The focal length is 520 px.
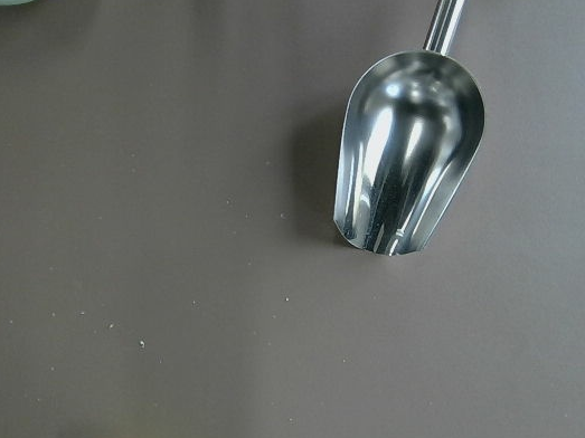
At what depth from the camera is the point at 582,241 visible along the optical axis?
1.268 feet

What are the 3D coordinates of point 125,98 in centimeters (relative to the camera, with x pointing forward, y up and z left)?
(41.0, 9.6, 13.2)

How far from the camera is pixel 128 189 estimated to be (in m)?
0.40

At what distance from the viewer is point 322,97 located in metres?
0.40

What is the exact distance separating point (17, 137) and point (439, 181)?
1.075 ft

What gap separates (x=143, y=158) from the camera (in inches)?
15.95

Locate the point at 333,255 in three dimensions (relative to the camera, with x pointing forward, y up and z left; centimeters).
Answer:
(39.3, -2.8, -3.1)

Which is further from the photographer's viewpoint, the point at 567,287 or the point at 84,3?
the point at 84,3

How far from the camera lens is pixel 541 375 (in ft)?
1.25

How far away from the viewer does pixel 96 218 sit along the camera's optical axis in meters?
0.40

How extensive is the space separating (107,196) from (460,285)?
27.8 centimetres

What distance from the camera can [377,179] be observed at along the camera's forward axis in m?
0.38

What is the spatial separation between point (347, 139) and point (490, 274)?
148 millimetres

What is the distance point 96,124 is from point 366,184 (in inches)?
8.55

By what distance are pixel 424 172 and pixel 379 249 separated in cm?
6.5

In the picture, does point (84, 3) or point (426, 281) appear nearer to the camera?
point (426, 281)

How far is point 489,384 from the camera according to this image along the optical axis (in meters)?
0.38

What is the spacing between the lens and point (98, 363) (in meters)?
0.39

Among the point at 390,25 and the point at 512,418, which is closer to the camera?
the point at 512,418

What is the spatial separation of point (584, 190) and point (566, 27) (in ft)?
0.43

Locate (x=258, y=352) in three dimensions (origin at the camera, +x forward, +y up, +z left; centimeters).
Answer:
(38.8, -9.9, 2.5)
